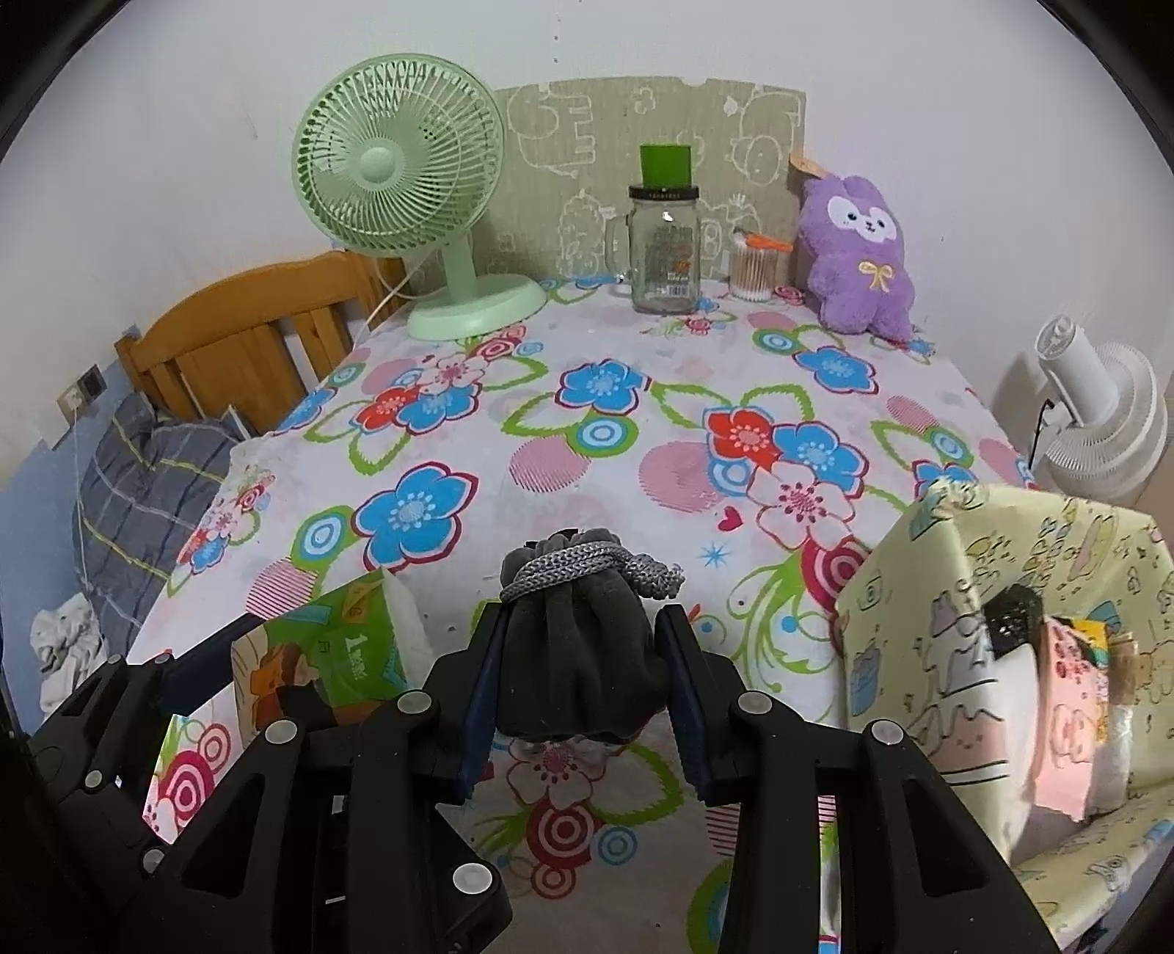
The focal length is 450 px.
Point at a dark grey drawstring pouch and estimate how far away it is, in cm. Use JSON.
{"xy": [580, 654], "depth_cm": 9.9}
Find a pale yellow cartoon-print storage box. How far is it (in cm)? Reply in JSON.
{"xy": [954, 624], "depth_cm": 9.1}
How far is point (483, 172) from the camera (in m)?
0.315
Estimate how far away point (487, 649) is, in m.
0.096
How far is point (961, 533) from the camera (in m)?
0.107
